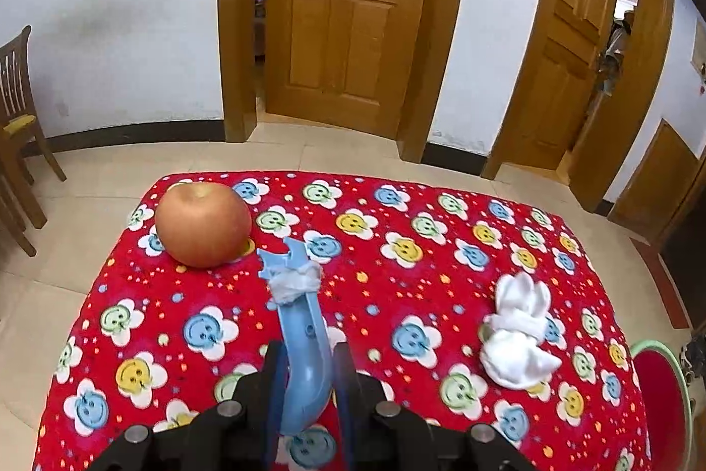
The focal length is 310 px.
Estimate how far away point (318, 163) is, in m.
1.362
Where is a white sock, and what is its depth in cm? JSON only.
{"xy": [516, 333], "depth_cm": 18.0}
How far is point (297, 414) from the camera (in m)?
0.107
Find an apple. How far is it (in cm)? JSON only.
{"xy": [202, 223], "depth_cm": 21.2}
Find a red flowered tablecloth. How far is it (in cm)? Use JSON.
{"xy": [418, 250], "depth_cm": 26.7}
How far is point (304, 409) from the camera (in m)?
0.107
